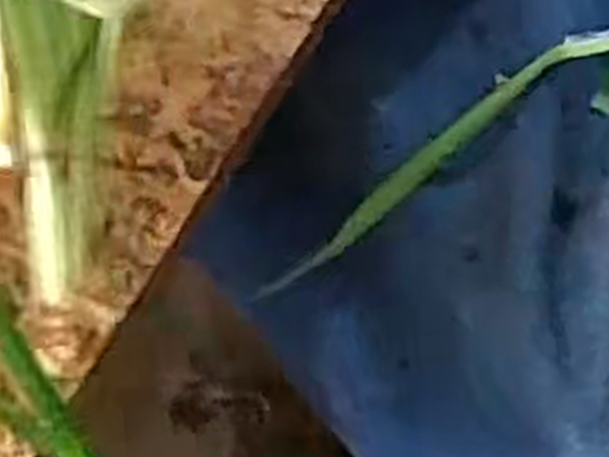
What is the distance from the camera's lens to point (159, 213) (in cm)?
34.2

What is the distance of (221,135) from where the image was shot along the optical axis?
13.73 inches

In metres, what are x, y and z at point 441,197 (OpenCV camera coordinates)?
(0.041, -0.009, 0.376)

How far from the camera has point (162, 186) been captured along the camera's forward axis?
13.55 inches

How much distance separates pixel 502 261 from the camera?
36.6cm

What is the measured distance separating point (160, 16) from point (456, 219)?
10.4cm

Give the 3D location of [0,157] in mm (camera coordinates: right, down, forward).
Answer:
(-36, -9, 154)

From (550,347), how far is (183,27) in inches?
5.46

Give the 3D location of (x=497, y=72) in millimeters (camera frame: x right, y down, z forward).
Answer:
(63, -50, 401)

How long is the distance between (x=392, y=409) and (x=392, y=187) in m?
0.082

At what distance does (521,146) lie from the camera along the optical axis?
15.16 inches

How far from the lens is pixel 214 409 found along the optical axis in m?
0.822

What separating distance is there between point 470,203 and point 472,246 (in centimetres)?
1.5

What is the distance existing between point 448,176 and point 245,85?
69 mm

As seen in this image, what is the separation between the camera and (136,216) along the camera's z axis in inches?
13.48

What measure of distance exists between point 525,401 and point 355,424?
9.4 centimetres

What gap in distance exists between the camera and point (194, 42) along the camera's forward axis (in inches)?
14.23

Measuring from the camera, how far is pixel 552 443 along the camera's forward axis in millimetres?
356
